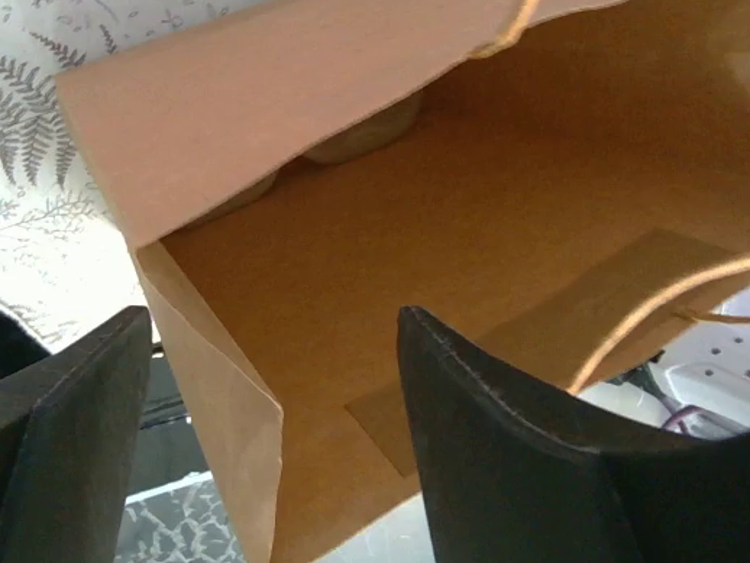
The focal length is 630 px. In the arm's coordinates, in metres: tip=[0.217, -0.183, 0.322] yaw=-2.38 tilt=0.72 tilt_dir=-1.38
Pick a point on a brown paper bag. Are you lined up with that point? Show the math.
Brown paper bag: at (639, 149)
Where the gripper would land if it went straight down: (85, 137)
Offset right in the image ≈ 0.218 m
Offset up in the image ≈ 0.014 m
Image right, in the arm's axes = (cos(yaw), sin(yaw)) = (cos(-2.38), sin(-2.38)) = (-0.724, -0.690)
Image up, in the arm's axes = (-sin(yaw), cos(yaw)) = (0.690, -0.724)
Move = offset right · image right + offset up · image up = 0.218 · (-0.724, -0.690) + 0.014 · (0.690, -0.724) = (-0.148, -0.161) m
New position = tip + move = (0.217, -0.183) + (-0.148, -0.161) = (0.069, -0.344) m
Distance to move = √((-0.148)² + (-0.161)²) = 0.219 m
Lined up (within 0.02 m)? 0.219 ≥ 0.02, so no
